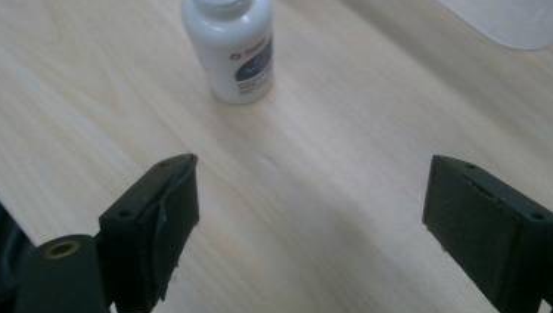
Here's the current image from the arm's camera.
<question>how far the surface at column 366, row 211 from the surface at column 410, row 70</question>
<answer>7.3 centimetres</answer>
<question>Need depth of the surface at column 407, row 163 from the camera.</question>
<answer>14.3 centimetres</answer>
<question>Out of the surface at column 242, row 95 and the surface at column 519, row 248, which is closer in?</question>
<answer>The surface at column 519, row 248</answer>
